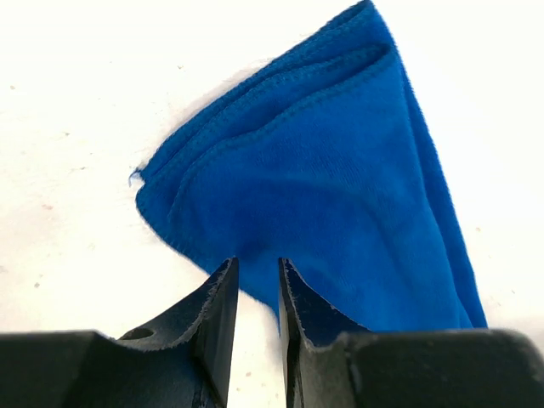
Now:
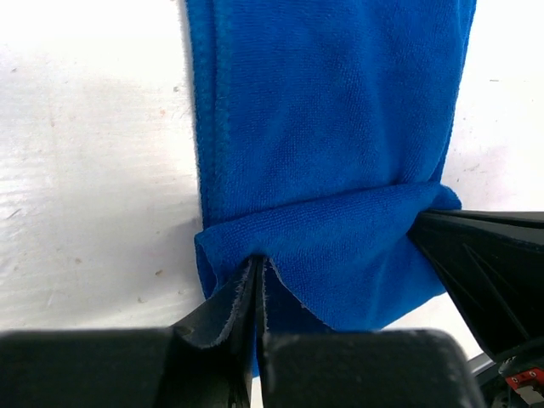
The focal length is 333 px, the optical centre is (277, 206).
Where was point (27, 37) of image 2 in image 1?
[168, 275]
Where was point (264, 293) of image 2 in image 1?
on the gripper
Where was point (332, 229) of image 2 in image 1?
hidden
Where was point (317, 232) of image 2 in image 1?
hidden
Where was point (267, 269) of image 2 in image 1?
on the gripper
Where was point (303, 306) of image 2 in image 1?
on the gripper
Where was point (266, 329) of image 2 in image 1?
on the gripper
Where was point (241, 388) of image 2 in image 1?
on the gripper
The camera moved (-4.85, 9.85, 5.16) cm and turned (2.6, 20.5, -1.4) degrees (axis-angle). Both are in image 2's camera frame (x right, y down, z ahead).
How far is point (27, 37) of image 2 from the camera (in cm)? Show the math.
Match in image 1: (168, 275)
Lens distortion: small
Without the rotation = (168, 275) rotated by (-2.6, -20.5, 1.4) degrees = (6, 303)
Disparity in y = 303 - 37 = 266 px
Pixels from centre = 303 - 206 = 97 px
Depth = (focal length · move down - pixels from centre · move ahead) / disparity = (333 · 9.85 - 97 · 5.16) / 266 = (3280.05 - 500.52) / 266 = 2779.53 / 266 = 10.4 cm
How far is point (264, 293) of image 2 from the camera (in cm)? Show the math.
Match in image 1: it moves with the camera, so can't triangulate
Depth by eye ≈ 9.9 cm
